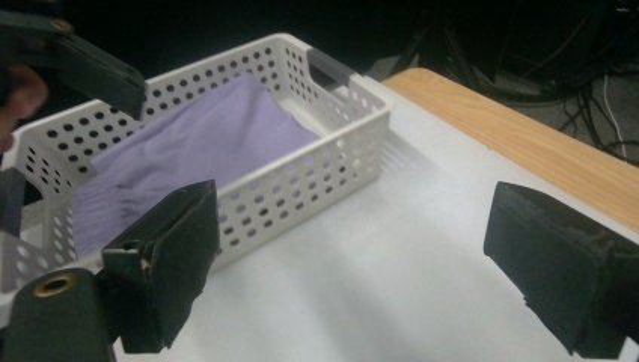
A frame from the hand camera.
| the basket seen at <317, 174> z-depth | 10.2 inches |
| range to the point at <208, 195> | 3.2 inches |
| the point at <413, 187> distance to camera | 12.0 inches |
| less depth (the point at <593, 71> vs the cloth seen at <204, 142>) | The cloth seen at <204, 142> |
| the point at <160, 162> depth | 12.9 inches |
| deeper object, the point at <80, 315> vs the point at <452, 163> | The point at <452, 163> |
